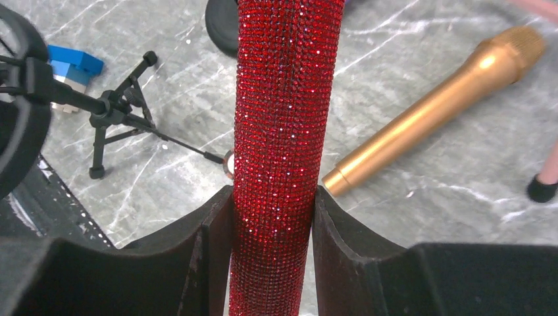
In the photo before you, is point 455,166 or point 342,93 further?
point 342,93

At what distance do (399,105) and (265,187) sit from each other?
0.803 feet

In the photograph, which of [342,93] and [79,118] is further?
[79,118]

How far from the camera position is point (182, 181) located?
346 mm

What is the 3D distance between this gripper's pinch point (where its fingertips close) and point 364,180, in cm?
15.8

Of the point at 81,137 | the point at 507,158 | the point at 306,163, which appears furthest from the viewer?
the point at 81,137

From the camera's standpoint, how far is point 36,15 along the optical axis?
17.44 inches

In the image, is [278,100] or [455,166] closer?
[278,100]

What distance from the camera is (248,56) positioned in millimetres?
100

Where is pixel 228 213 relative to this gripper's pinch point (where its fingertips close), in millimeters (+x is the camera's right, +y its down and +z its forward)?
(-17, 4, -34)

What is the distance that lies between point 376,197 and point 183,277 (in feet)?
0.853

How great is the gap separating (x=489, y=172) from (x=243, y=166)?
27.3 cm

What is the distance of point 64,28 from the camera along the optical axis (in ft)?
1.399

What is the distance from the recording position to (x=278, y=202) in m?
0.112

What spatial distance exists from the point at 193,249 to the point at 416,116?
0.254m

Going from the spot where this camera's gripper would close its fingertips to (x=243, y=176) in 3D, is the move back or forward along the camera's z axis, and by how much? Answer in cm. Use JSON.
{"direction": "back", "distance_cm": 3.5}

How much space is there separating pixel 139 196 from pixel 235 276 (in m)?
0.278

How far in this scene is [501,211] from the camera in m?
0.271

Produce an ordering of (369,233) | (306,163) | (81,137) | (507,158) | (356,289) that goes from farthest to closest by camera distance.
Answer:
(81,137) > (507,158) > (306,163) > (369,233) > (356,289)

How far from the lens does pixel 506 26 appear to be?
0.295 metres

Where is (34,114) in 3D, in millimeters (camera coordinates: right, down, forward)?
(-101, -17, 115)

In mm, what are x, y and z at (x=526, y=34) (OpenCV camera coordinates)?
(215, -108, 251)

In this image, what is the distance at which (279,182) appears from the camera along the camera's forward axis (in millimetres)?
109

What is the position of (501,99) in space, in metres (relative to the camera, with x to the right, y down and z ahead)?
(0.219, -0.058, 0.285)

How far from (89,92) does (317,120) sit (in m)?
0.415

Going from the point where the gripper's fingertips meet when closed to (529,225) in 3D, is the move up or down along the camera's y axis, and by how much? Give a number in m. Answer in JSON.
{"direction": "down", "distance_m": 0.046}

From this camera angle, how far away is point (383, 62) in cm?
31.6
